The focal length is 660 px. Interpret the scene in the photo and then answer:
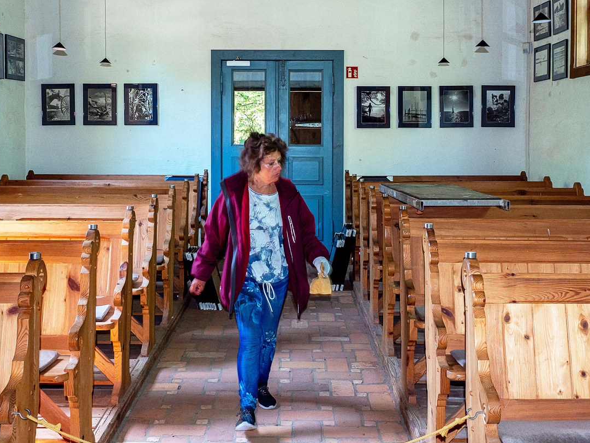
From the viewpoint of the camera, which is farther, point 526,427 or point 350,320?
point 350,320

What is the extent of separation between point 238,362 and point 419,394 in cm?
121

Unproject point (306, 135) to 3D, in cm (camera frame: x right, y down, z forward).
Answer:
(15, -116, 888)

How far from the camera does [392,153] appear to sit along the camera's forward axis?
8.95 meters

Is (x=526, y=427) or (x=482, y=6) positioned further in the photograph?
(x=482, y=6)

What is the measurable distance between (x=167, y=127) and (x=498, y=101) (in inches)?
175

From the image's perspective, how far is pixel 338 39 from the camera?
345 inches

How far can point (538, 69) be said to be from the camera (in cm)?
847

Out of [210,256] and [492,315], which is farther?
[210,256]

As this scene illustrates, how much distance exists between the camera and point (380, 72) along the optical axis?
8.83 metres

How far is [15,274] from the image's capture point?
2.61 m

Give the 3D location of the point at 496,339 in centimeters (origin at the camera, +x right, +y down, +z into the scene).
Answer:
(80, 46, 266)

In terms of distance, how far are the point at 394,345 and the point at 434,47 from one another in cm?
521

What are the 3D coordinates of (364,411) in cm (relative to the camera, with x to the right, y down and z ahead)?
(41, 112, 399)

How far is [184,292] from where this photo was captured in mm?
6428

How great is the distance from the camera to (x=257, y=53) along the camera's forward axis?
343 inches

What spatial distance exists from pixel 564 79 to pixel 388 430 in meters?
5.54

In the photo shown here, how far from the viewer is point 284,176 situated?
8.85m

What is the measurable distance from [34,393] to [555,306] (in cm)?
209

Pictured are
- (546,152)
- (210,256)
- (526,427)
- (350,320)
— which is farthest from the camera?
(546,152)

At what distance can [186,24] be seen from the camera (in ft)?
28.5

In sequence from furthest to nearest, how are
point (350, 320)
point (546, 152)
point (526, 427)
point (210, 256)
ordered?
1. point (546, 152)
2. point (350, 320)
3. point (210, 256)
4. point (526, 427)

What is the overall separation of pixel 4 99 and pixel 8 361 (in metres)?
6.30
